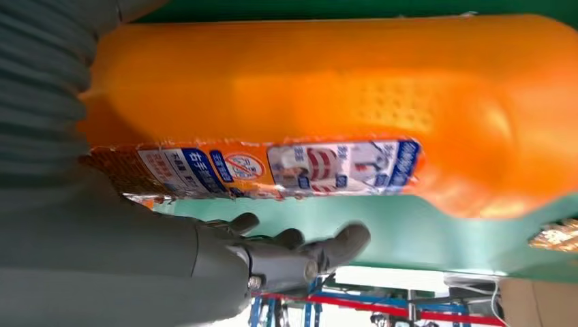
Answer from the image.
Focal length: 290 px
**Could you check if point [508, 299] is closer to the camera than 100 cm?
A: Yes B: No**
A

